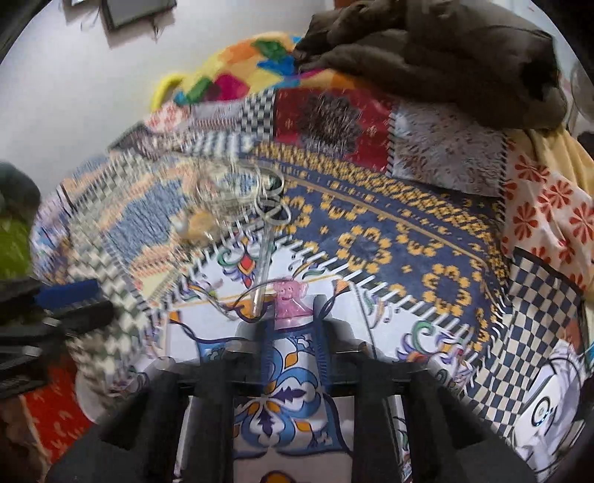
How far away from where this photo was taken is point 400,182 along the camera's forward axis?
7.86 inches

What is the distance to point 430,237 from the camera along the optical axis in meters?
0.161

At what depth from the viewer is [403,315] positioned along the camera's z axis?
13.2 centimetres

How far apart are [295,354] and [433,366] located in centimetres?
9.0

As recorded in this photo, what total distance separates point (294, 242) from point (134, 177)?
322 millimetres

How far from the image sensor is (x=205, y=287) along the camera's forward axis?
0.168m

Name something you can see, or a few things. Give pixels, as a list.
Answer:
- pink transparent wrapper (290, 301)
- clear straw (262, 275)

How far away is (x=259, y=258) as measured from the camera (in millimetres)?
176

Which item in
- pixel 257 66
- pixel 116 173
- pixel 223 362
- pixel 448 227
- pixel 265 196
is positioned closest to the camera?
pixel 223 362

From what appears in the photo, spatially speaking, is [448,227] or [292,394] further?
[448,227]

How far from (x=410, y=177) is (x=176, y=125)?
24.44 inches

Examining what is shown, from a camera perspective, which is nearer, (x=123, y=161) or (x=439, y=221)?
(x=439, y=221)

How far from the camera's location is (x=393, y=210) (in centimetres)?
18.2

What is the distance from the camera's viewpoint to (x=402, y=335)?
0.409 ft

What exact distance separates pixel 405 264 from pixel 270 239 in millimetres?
107

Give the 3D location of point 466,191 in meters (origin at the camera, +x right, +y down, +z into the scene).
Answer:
(0.209, -0.063, 0.205)

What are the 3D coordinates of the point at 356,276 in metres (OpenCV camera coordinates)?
(0.047, 0.021, 0.154)

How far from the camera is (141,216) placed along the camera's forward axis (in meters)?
0.238
